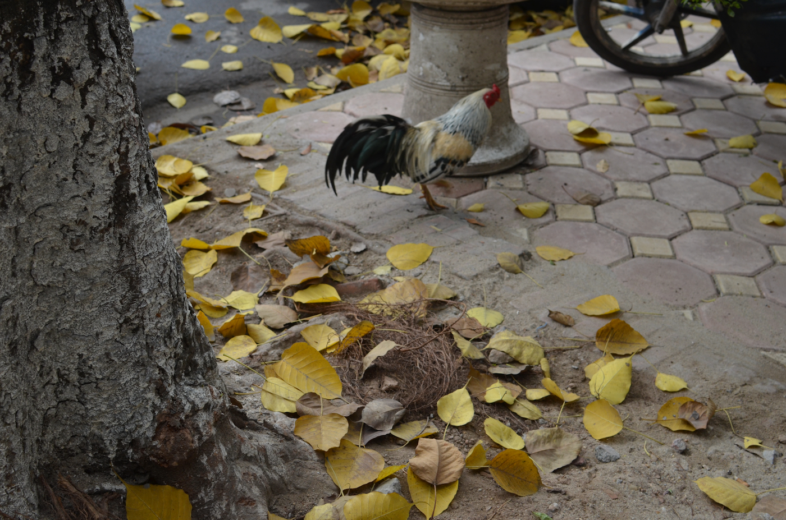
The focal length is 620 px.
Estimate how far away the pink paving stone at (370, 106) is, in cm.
364.8
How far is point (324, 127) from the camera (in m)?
3.418
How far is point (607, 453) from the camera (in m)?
1.573
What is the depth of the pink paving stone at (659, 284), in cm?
234.0
